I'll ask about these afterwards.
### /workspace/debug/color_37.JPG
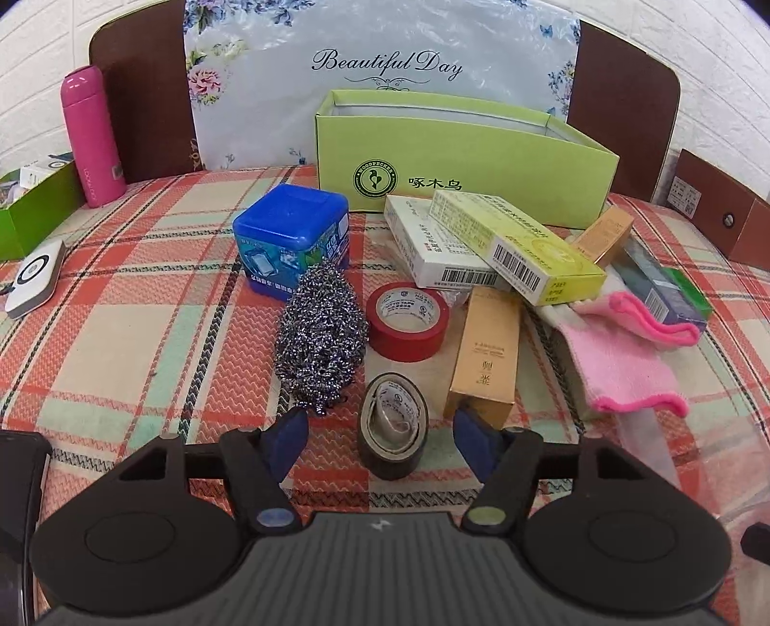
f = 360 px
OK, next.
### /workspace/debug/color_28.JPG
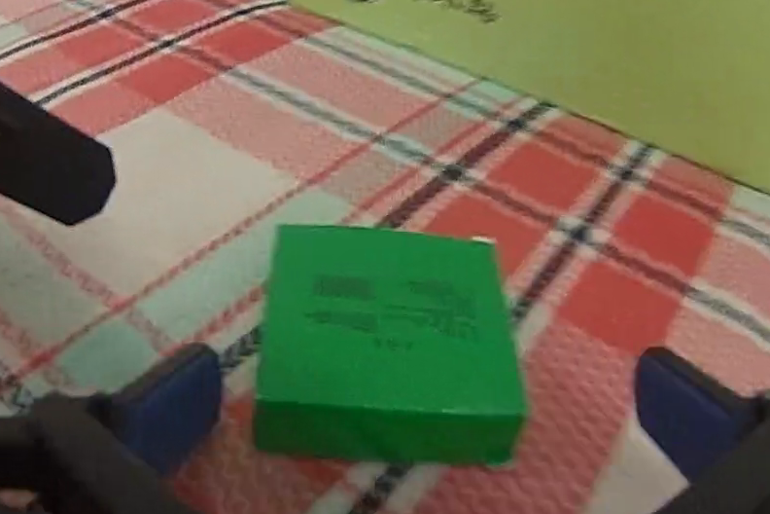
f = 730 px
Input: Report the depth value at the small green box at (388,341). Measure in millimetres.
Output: 147
